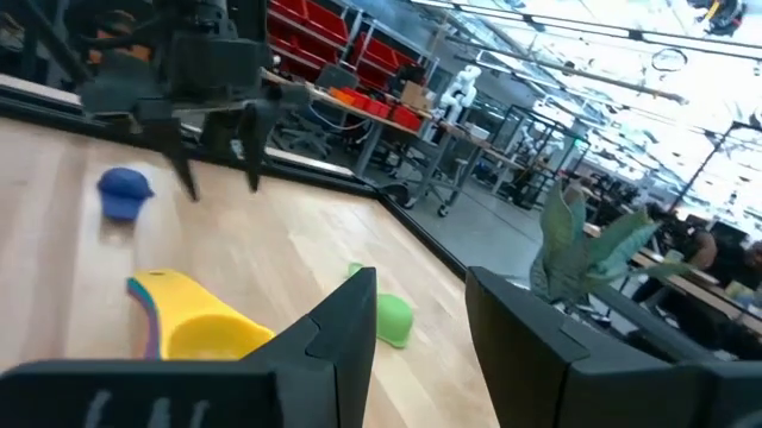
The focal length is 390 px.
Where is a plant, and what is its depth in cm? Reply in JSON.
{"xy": [595, 239], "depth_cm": 45.4}
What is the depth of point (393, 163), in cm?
487.5
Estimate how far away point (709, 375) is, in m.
0.04
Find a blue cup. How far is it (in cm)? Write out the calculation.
Location: (123, 192)
Endpoints: (100, 179), (140, 207)
Size in the image = sqrt((140 - 100)**2 + (207 - 179)**2) = 49 px
Real size ~ 5.3 cm
Distance from the camera = focal length * real size / size in the image = 390 * 5.3 / 49 = 42.2 cm
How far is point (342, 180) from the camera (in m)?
0.83
